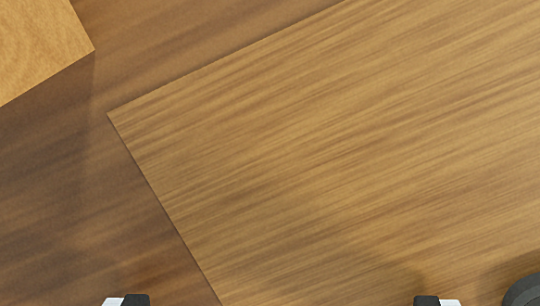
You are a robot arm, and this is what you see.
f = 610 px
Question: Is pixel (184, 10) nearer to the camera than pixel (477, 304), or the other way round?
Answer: pixel (184, 10)

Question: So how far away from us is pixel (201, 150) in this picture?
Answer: 15.0 cm

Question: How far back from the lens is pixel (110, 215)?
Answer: 15.9 cm

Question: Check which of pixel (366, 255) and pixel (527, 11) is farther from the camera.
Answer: pixel (366, 255)

